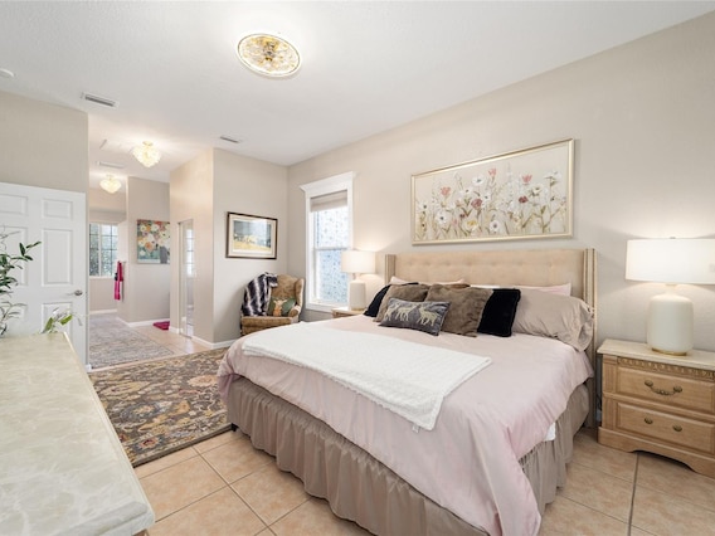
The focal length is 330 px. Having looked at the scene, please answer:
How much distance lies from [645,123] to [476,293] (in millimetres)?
1708

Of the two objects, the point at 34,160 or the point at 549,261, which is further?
the point at 34,160

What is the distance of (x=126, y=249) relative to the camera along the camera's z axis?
655 centimetres

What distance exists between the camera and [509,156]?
3004 millimetres

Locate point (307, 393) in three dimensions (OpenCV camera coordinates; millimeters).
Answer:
(-265, 666, 1736)

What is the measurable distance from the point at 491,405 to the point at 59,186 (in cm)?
447

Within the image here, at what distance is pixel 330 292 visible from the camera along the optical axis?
4856 millimetres

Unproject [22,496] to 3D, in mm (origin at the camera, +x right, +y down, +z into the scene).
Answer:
(-548, 373, 524)

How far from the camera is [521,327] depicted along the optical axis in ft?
7.81

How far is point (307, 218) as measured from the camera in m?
5.02

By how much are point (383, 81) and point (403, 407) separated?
275 cm

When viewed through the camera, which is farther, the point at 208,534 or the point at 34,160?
the point at 34,160

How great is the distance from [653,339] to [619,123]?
1.59m

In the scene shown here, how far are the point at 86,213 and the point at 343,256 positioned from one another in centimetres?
289

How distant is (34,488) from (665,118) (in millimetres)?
3541

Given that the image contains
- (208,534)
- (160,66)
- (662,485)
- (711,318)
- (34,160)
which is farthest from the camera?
(34,160)

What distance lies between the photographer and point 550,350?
1983mm

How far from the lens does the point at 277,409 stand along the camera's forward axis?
1.96m

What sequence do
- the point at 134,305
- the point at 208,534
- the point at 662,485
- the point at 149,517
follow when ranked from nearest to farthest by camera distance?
the point at 149,517, the point at 208,534, the point at 662,485, the point at 134,305

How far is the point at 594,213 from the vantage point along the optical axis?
2.61 meters

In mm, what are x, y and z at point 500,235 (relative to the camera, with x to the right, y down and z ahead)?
(1323, -298, 3062)

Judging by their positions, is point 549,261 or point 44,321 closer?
point 549,261

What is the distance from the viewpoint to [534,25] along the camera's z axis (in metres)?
2.29
